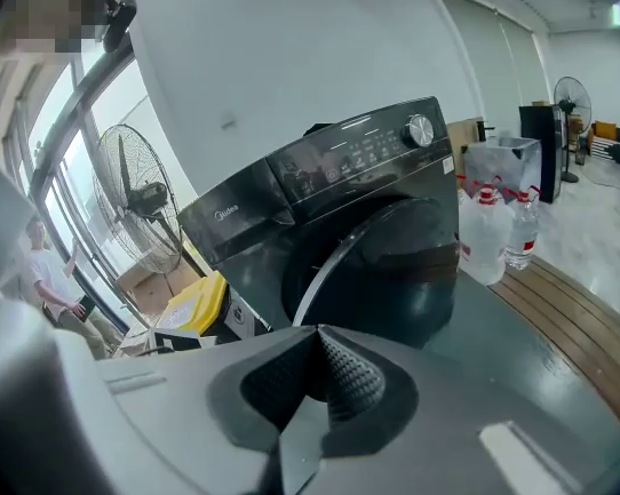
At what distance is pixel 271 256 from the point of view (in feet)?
1.09

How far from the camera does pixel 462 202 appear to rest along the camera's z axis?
0.67 m

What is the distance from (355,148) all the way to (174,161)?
3.957 ft

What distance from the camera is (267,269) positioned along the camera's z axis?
343 mm

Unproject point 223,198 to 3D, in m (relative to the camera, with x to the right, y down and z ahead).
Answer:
(-0.147, -0.083, 0.271)

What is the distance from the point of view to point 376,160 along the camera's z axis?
279mm

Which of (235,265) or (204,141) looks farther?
(204,141)

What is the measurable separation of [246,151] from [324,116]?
494 mm

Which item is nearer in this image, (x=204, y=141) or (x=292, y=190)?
(x=292, y=190)

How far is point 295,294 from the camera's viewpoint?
1.234ft

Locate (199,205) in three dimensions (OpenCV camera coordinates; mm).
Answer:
(-196, -74, 274)

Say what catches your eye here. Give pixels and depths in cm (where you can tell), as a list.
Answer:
- machine (342, 184): 28.9 cm
- standing fan (142, 204)

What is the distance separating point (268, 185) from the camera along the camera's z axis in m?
0.27

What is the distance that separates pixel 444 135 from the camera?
0.27 m

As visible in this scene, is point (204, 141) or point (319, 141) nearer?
point (319, 141)

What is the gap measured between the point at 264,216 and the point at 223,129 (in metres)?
0.91

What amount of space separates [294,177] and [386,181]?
0.17 meters

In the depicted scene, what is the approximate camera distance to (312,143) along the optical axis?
256 millimetres
